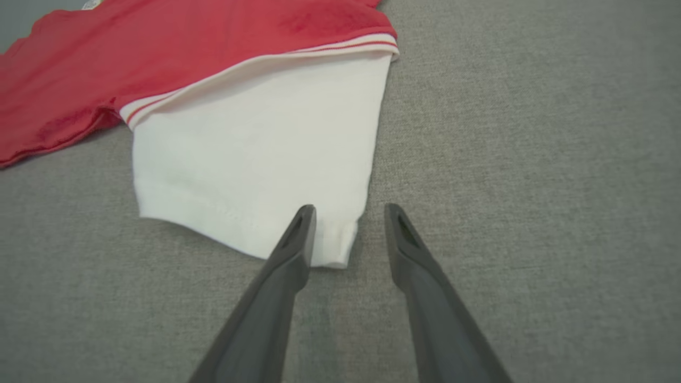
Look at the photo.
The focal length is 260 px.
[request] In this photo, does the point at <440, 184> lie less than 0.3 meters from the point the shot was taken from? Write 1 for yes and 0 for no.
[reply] 1
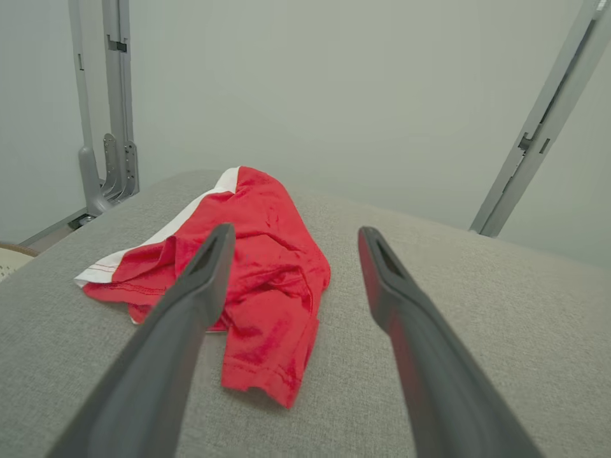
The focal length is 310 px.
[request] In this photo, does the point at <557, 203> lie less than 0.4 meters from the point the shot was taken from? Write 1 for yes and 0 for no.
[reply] 0
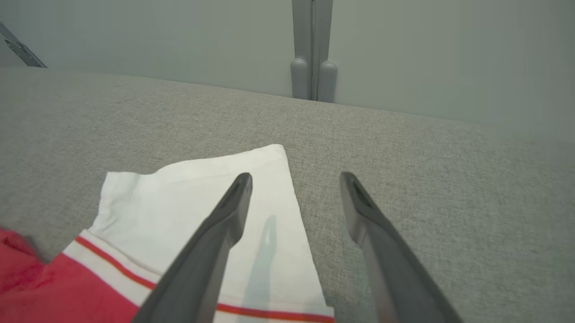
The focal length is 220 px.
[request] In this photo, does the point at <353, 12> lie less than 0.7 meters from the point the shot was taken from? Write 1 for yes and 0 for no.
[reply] 1
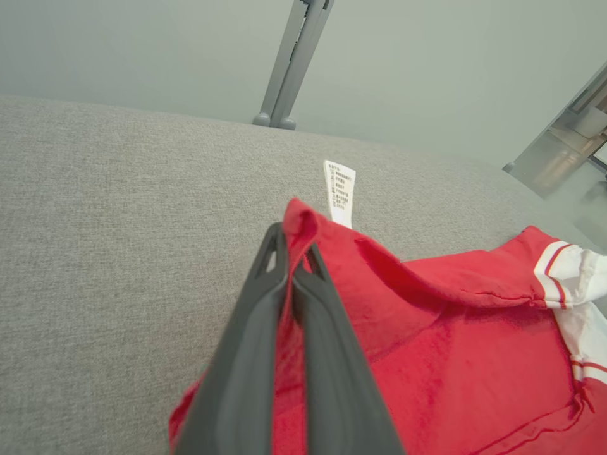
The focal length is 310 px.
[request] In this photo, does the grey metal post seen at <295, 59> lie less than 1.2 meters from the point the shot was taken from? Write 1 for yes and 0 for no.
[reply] 1
